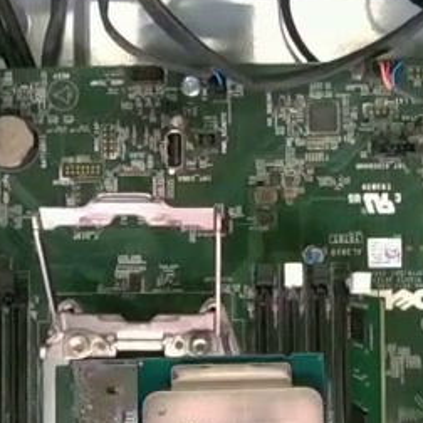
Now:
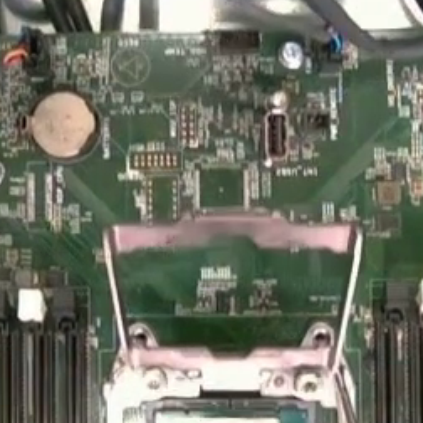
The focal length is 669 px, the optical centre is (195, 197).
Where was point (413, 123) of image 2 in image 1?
[287, 140]
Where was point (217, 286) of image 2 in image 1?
[131, 269]
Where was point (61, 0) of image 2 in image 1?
[9, 40]
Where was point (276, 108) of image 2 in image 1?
[174, 128]
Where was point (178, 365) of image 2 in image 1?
[98, 330]
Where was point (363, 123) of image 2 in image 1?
[246, 140]
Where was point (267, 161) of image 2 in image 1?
[170, 170]
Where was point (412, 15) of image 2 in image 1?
[292, 52]
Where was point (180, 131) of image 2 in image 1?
[102, 147]
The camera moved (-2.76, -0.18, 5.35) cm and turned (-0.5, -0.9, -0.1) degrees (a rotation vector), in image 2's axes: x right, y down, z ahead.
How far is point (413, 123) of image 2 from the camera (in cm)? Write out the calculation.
Same point in image 1: (287, 140)
Lens distortion: small
With the camera's turn undone = (287, 140) rotated by (0.5, 0.9, 0.1) degrees = (298, 134)
Disparity in x = 298 - 413 = -115 px
Pixels from centre = 298 - 195 = 103 px
Depth = (focal length * move right - pixels from centre * move ahead) / disparity = (669 * (-2.76) - 103 * 5.35) / (-115) = (-1846.44 - 551.05) / (-115) = -2397.49 / (-115) = 20.8 cm
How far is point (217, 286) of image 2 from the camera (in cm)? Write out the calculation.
Same point in image 1: (131, 269)
Lens distortion: small
With the camera's turn undone = (131, 269) rotated by (0.5, 0.9, 0.1) degrees = (142, 263)
Disparity in x = 142 - 217 = -75 px
Pixels from centre = 142 - 195 = -53 px
Depth = (focal length * move right - pixels from centre * move ahead) / disparity = (669 * (-2.76) - (-53) * 5.35) / (-75) = (-1846.44 - (-283.55)) / (-75) = -1562.89 / (-75) = 20.8 cm
